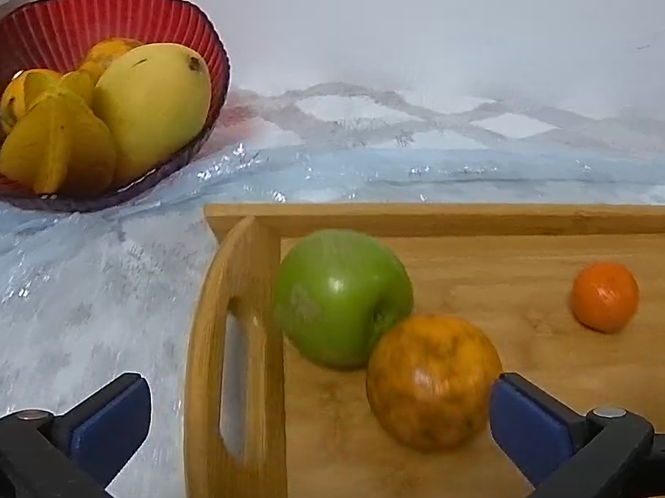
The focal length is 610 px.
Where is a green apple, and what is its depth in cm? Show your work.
Position in the image: (342, 287)
Edges: (294, 345), (382, 244)
Size in the image = sqrt((382 - 294)**2 + (345 - 244)**2) = 134 px
Actual size ~ 5.6 cm
Depth = focal length * actual size / size in the image = 610 * 5.6 / 134 = 25.5 cm
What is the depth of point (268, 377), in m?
0.253
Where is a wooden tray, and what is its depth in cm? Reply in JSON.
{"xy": [315, 470], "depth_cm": 22.4}
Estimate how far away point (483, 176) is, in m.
0.430
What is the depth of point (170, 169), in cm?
38.4
